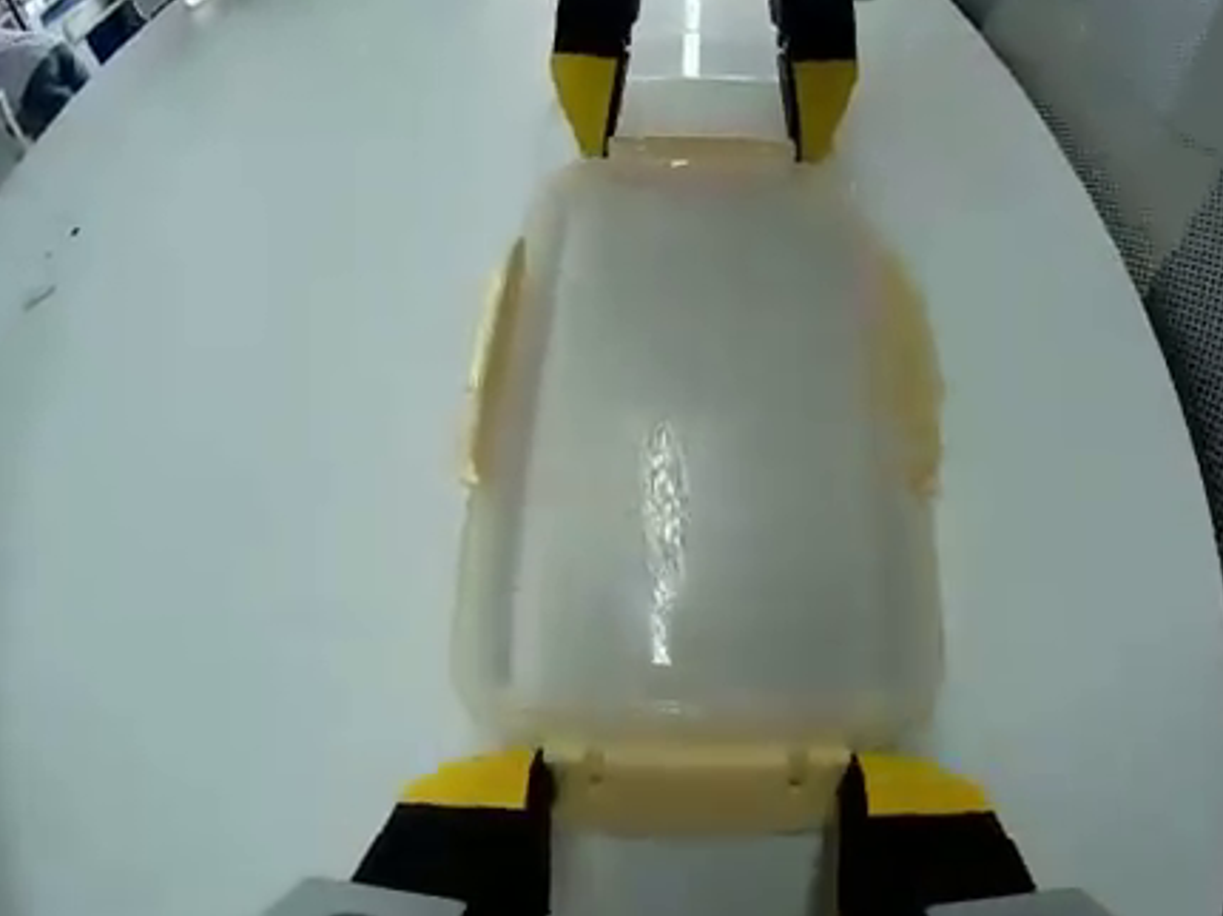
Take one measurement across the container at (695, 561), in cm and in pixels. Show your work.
Actual span ≈ 12.0 cm
Edges: (469, 440), (935, 445)
Apparent span = √((935 − 469)² + (445 − 440)²) = 466 px
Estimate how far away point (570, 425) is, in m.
0.148
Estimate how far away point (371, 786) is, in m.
0.117
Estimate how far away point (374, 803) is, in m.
0.116
